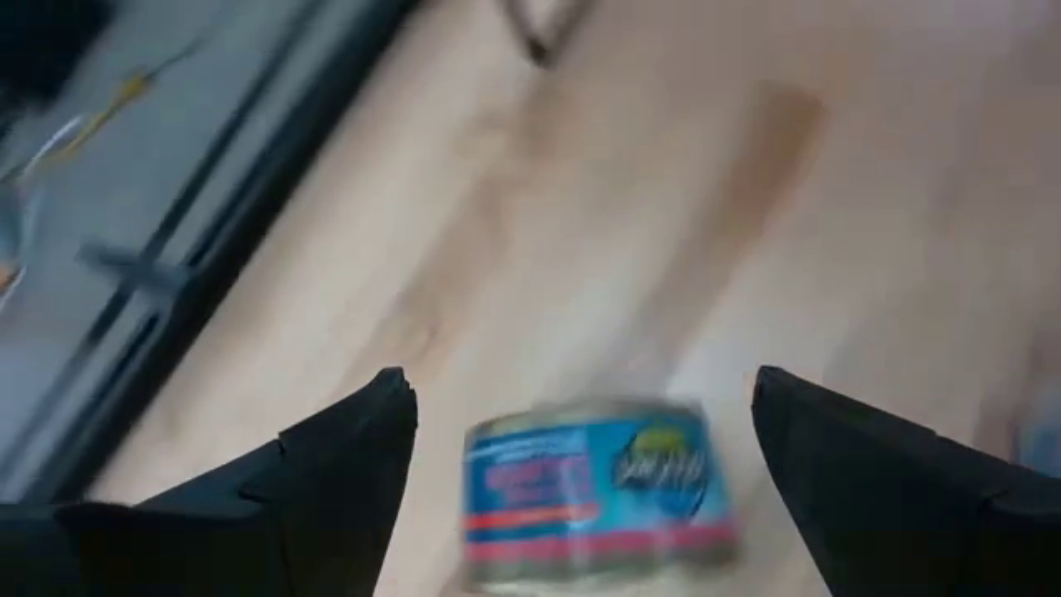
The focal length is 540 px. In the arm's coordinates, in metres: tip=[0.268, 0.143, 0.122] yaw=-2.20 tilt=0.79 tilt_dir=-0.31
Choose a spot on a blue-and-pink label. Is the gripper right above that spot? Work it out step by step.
Blue-and-pink label: pixel (605, 486)
Where the gripper would land: (618, 429)
Gap right in the picture ≈ -0.003 m
Gap up in the picture ≈ -0.015 m
Picture right, in the arm's axes = (cos(yaw), sin(yaw)) = (cos(-2.20), sin(-2.20)) = (-0.589, -0.808)
Picture up, in the arm's axes = (-sin(yaw), cos(yaw)) = (0.808, -0.589)
Move = gap right × picture right + gap up × picture up = -0.003 × (-0.589, -0.808) + (-0.015) × (0.808, -0.589) = (-0.010, 0.011) m
New position = tip + move = (0.268, 0.143) + (-0.010, 0.011) = (0.258, 0.154) m
Length of the move = √((-0.010)² + 0.011²) = 0.015 m
Lined up (within 0.02 m)? 0.015 < 0.02, so yes
